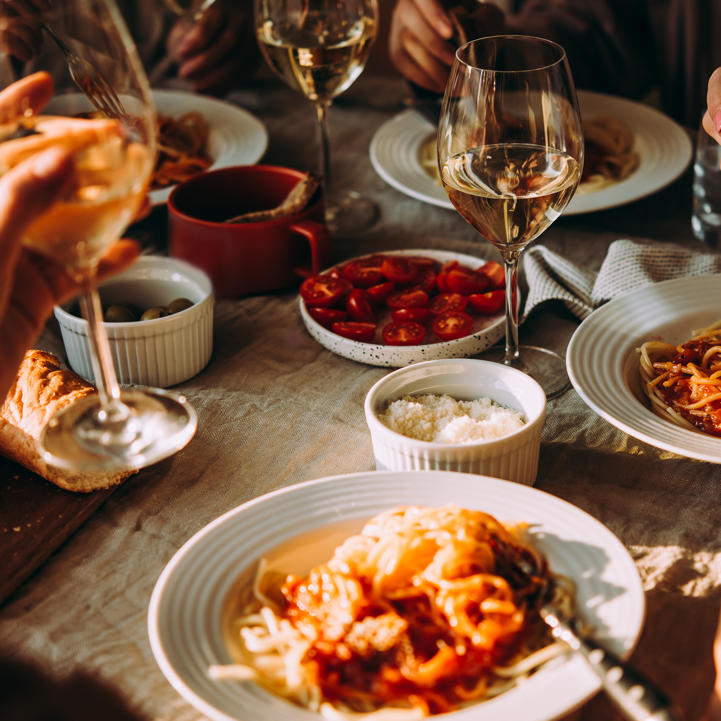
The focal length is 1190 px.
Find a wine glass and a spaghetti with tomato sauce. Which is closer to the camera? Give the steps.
Wine glass: at (512, 163), depth ≈ 72.2 cm
Spaghetti with tomato sauce: at (401, 618), depth ≈ 56.8 cm
Comparison: 56.8 < 72.2
Answer: spaghetti with tomato sauce
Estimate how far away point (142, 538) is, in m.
0.67
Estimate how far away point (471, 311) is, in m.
0.88
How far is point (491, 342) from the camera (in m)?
0.84
